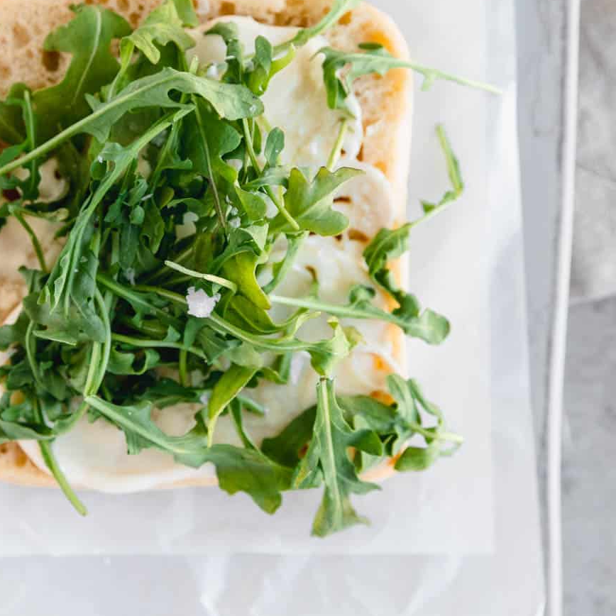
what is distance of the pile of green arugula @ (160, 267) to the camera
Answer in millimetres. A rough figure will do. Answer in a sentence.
By my estimate, the pile of green arugula @ (160, 267) is 341 mm from the camera.
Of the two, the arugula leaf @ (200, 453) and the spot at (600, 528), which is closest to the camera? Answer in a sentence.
Of the arugula leaf @ (200, 453) and the spot at (600, 528), the lower depth value goes to the arugula leaf @ (200, 453).
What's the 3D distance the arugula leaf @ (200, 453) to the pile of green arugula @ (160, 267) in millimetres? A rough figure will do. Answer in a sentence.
The pile of green arugula @ (160, 267) lies at a distance from the arugula leaf @ (200, 453) of about 43 mm.
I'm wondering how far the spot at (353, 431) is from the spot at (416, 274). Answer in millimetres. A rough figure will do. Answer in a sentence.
The distance of the spot at (416, 274) from the spot at (353, 431) is about 49 mm.
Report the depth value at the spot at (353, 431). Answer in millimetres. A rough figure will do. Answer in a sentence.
The z-distance from the camera to the spot at (353, 431) is 348 mm.
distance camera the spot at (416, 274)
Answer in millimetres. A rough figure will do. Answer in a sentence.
The spot at (416, 274) lies at roughly 378 mm from the camera.
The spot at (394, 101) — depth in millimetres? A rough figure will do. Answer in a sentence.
The camera is separated from the spot at (394, 101) by 362 mm.
